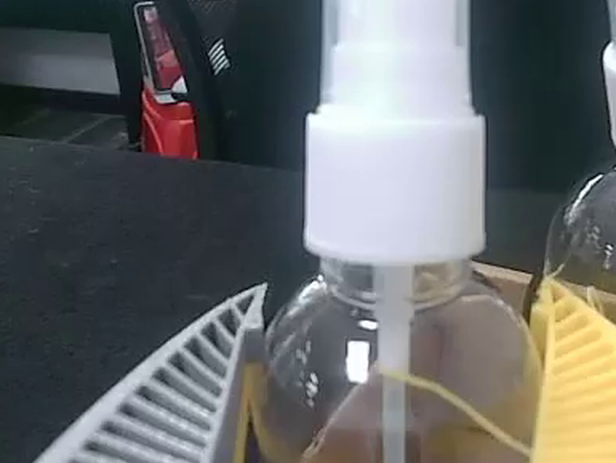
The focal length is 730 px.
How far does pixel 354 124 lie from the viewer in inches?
3.85

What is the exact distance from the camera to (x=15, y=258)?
321 millimetres

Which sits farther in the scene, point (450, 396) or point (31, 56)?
point (31, 56)

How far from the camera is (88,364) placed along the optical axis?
10.38 inches

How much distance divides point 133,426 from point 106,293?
0.697 ft

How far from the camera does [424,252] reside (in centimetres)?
9.9

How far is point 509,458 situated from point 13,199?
12.40 inches

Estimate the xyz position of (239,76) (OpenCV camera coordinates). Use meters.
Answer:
(-0.055, -0.123, 0.577)

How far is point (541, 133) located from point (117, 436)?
45.6cm

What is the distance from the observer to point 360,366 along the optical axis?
0.339 feet

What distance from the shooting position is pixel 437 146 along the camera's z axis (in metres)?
0.097

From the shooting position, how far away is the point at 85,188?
372 millimetres

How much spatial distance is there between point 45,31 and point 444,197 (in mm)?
2028

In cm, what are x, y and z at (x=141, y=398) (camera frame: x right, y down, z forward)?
(-2.1, 2.1, 9.9)

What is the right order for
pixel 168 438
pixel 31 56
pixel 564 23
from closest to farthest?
pixel 168 438 < pixel 564 23 < pixel 31 56

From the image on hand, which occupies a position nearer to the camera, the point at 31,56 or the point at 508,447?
the point at 508,447

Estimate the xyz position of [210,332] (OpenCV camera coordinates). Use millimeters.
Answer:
(-15, 15, 113)

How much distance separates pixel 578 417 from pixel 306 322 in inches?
1.58

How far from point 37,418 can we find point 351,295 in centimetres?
17.2

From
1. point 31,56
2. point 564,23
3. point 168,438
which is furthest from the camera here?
point 31,56

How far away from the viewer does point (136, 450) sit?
0.090 meters

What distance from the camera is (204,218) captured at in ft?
1.126

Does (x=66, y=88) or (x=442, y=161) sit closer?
(x=442, y=161)
